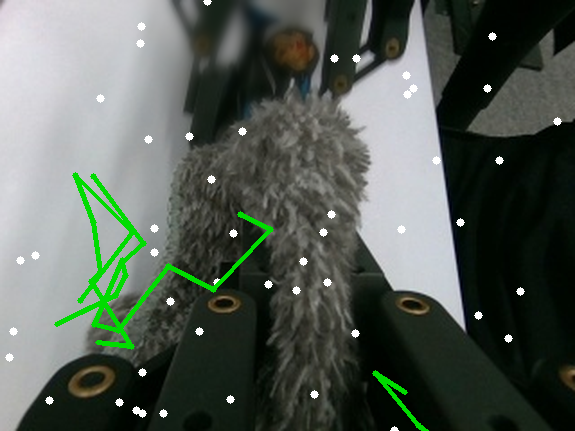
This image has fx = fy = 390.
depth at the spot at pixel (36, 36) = 206 mm
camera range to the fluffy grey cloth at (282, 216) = 71 mm
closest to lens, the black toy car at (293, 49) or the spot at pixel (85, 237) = the black toy car at (293, 49)
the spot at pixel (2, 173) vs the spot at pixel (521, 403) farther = the spot at pixel (2, 173)
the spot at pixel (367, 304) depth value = 75 mm
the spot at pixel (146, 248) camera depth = 179 mm
